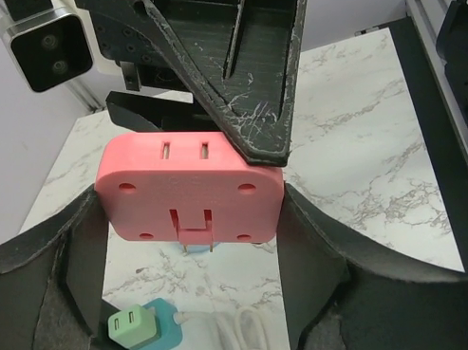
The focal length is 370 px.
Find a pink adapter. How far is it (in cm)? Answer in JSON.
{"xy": [168, 187], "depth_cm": 12.5}
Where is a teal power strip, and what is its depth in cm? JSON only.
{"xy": [170, 330], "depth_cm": 41.7}
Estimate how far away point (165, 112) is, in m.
0.21
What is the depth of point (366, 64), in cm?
58.5
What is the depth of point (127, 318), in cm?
39.2
